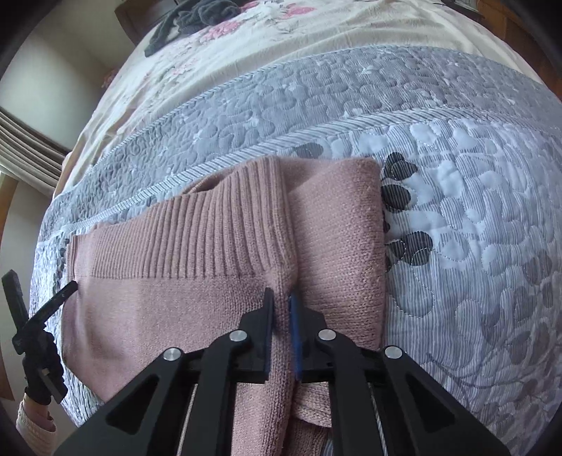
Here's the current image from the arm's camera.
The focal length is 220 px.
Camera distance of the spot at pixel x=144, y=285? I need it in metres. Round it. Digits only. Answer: 0.16
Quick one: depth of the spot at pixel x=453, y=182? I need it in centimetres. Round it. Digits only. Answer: 11
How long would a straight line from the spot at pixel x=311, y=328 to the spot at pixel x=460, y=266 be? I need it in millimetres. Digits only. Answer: 95
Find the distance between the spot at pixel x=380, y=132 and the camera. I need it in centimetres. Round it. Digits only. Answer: 14
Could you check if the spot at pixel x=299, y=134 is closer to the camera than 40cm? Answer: Yes.
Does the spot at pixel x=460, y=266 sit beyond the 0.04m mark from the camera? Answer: Yes.
